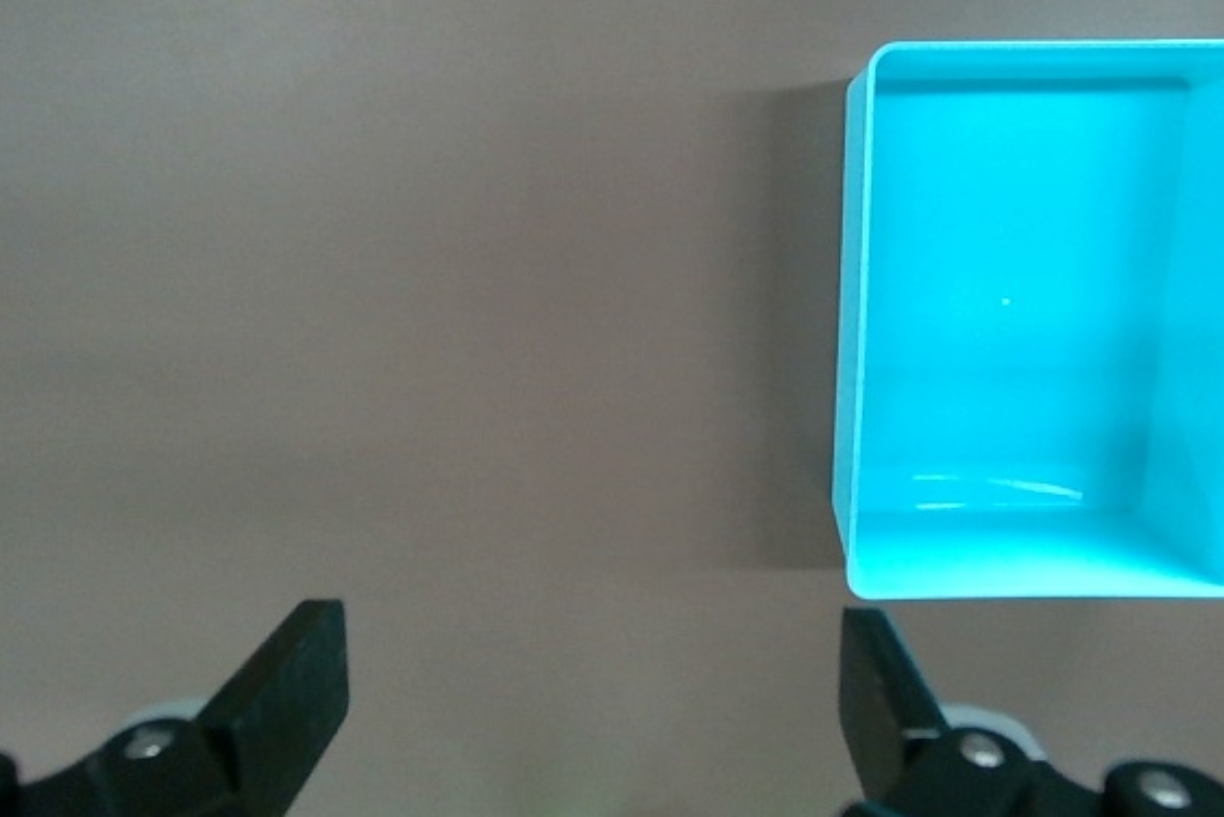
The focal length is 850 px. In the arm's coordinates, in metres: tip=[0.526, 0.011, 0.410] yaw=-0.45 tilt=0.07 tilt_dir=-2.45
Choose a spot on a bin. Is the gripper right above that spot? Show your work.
Bin: pixel (848, 336)
Where the gripper would land: (650, 296)
Offset right in the image ≈ 0.124 m
Offset up in the image ≈ -0.020 m
Image right, in the arm's axes = (cos(yaw), sin(yaw)) = (cos(-0.45), sin(-0.45)) = (0.900, -0.435)
Image up, in the arm's axes = (-sin(yaw), cos(yaw)) = (0.435, 0.900)
Move = offset right * image right + offset up * image up = 0.124 * (0.900, -0.435) + (-0.020) * (0.435, 0.900) = (0.103, -0.072) m
Target = tip + move = (0.526, 0.011) + (0.103, -0.072) = (0.629, -0.061) m
Length of the move = sqrt(0.103^2 + (-0.072)^2) = 0.126 m
Lined up (within 0.02 m)? 0.126 >= 0.02, so no
